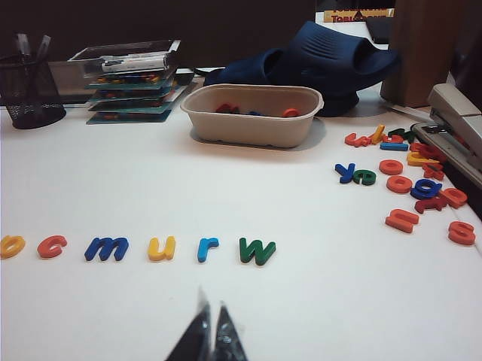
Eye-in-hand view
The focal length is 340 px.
(1) Hey, is the stapler near (x=453, y=129) within 10 in of your fingertips right now? Answer yes or no.
Solution: No.
